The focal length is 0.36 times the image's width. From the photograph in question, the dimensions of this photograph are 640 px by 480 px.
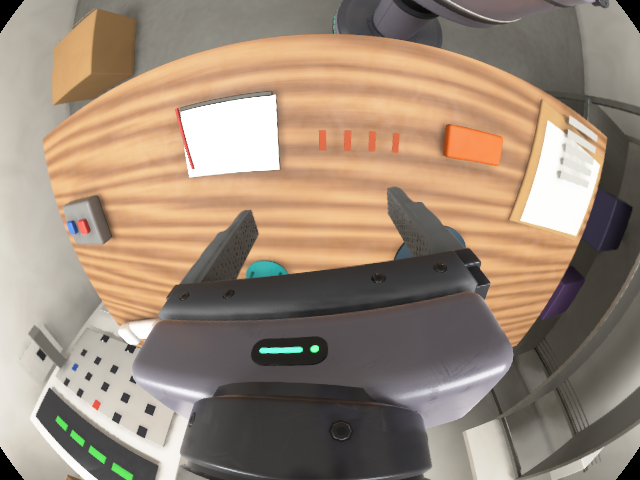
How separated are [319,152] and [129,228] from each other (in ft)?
1.64

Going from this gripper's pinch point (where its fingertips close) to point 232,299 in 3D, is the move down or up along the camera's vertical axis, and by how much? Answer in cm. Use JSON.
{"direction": "down", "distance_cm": 4.3}

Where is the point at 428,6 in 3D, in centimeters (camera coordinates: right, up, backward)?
(19.2, 41.3, -22.0)

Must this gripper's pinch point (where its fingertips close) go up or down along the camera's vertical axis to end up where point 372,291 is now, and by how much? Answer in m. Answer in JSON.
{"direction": "down", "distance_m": 0.038}

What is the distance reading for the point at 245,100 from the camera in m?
0.31

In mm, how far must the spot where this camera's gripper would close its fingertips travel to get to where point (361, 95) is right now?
251

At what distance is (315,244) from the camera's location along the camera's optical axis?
45.1 cm

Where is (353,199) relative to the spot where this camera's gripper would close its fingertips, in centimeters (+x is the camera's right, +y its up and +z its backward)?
(6.0, 4.9, -21.8)

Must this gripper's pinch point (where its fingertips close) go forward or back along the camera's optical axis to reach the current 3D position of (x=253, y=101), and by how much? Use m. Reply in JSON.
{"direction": "forward", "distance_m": 0.126}

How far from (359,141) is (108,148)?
0.55 metres

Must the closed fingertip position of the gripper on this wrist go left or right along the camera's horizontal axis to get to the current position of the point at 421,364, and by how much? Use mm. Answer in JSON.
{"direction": "right", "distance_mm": 22}

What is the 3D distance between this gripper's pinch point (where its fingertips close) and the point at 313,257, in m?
0.29

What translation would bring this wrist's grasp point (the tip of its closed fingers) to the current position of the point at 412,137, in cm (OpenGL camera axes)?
(15.7, 15.1, -15.7)

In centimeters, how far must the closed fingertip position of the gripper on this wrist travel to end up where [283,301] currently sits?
12.5

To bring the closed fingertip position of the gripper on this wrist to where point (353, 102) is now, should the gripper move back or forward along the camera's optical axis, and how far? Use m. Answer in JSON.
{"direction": "forward", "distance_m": 0.134}

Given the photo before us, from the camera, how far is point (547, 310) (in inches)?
29.02

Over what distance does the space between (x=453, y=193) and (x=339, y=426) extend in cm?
45.8

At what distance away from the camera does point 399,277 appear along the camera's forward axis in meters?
0.07

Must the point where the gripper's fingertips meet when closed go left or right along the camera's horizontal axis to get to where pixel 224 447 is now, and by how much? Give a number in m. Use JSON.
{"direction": "left", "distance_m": 0.016}

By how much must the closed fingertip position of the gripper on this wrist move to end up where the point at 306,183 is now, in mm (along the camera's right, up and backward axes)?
(-23, 75, -205)
